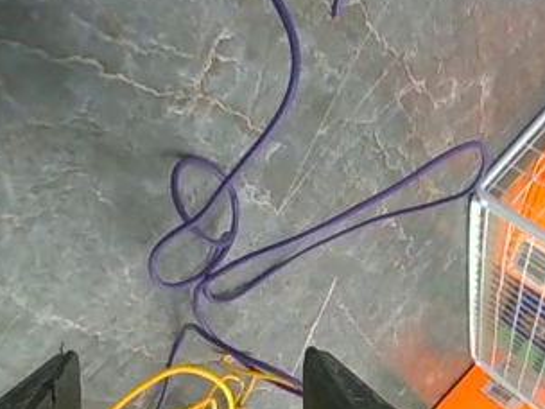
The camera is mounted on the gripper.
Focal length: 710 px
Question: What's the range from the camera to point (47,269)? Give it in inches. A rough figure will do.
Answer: Its depth is about 6 inches.

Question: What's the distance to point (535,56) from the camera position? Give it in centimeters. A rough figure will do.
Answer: 31 centimeters from the camera.

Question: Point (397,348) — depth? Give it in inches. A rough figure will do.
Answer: Roughly 17 inches from the viewpoint.

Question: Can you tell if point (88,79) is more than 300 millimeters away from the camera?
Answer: No.

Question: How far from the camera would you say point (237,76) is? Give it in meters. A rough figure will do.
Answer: 0.18 meters or so.

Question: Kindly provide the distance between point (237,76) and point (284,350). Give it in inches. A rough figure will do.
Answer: Roughly 6 inches in a straight line.

